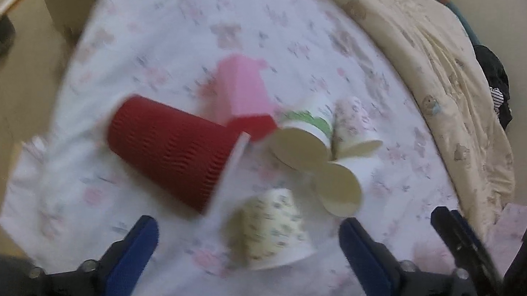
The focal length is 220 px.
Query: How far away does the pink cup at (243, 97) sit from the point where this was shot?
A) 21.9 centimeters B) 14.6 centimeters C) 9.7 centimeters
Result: A) 21.9 centimeters
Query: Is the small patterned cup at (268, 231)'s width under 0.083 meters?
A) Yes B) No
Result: A) Yes
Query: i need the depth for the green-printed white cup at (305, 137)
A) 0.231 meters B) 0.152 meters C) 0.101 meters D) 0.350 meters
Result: A) 0.231 meters
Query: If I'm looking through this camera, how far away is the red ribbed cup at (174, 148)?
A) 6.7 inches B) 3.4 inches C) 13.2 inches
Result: A) 6.7 inches
